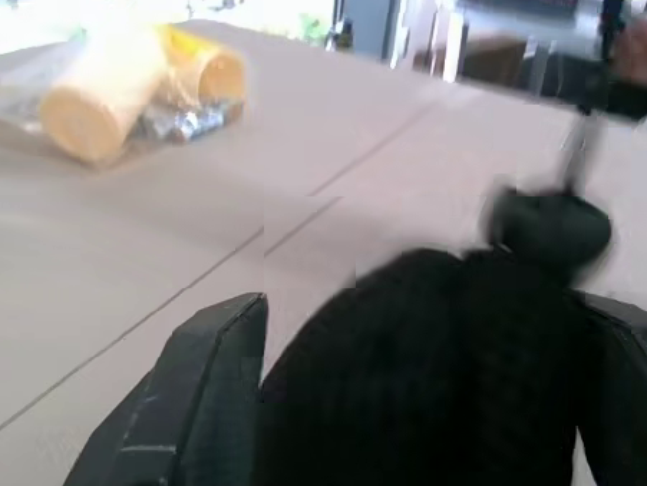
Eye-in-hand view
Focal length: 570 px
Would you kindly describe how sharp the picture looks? Rather blurry
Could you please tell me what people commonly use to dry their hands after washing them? A towel
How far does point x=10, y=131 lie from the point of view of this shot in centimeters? 39.4 cm
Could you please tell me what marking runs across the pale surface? Thin dark diagonal lines
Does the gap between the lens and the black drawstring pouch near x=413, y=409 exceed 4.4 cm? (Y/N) Y
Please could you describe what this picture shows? A blurry view of a pale tabletop with a black fabric item between dark gripper fingers, and yellow-orange cylinders in clear plastic further back.
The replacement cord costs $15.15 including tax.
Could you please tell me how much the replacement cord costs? $15.15
